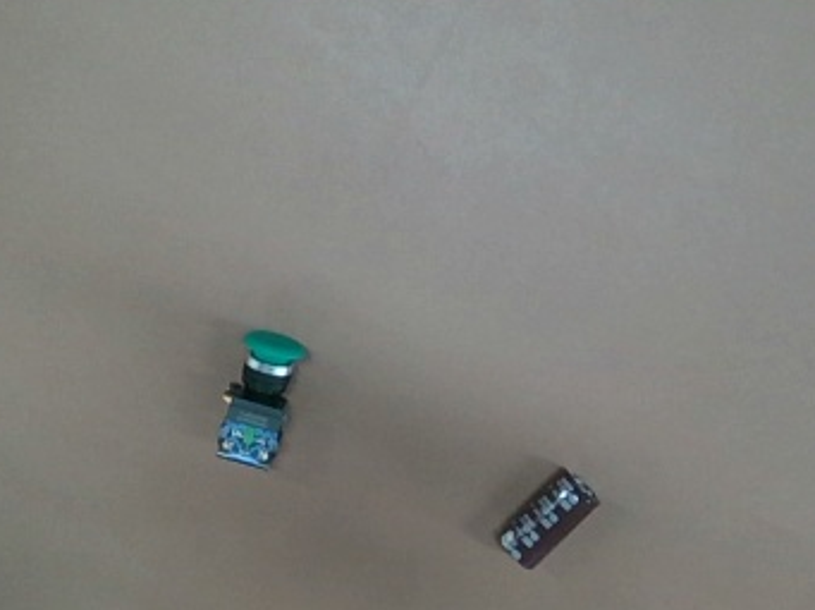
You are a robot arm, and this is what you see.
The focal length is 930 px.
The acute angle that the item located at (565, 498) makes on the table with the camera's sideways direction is 47 degrees.
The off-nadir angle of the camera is 7 degrees.
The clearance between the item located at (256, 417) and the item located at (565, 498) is 14.7 cm.
